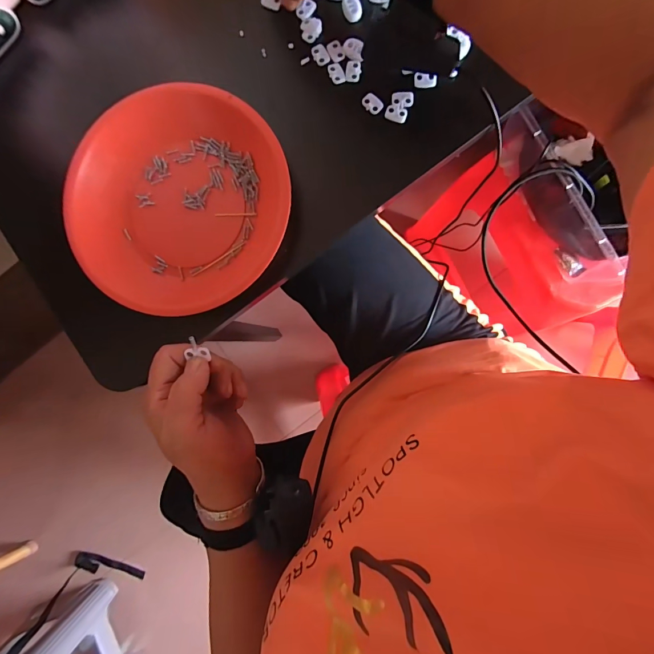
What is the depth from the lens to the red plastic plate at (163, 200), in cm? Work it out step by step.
Edge pixels: (176, 83), (176, 317)
True size across the view ≈ 20.7 cm
Size in pixels = 317 - 83 = 234 px
Focal length ≈ 350 px
Distance from the camera = focal length × true size / size in pixels = 350 × 20.7 / 234 = 31.0 cm
